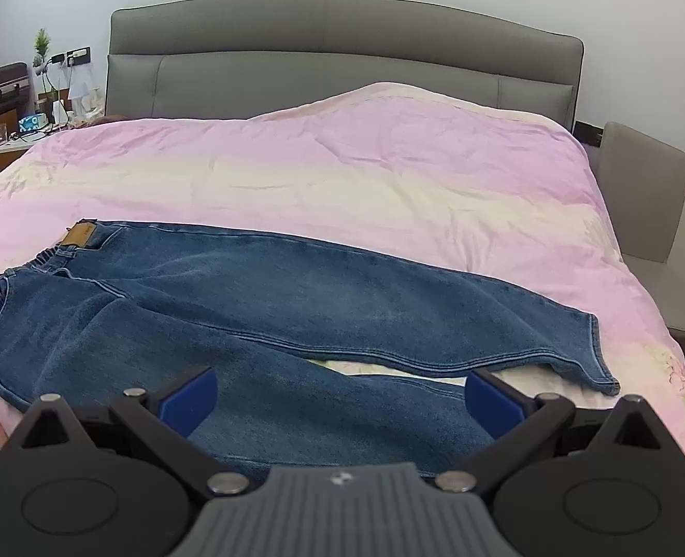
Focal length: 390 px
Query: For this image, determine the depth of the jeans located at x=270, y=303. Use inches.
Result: Depth: 19.0 in.
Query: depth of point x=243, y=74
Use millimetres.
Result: Its depth is about 1234 mm.
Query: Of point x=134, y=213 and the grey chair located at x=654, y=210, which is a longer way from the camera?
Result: The grey chair located at x=654, y=210 is further away.
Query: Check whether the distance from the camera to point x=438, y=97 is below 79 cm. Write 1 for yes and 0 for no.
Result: 0
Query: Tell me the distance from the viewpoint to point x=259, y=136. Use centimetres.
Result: It's about 99.7 cm away.
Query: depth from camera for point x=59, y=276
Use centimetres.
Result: Approximately 45.5 cm.
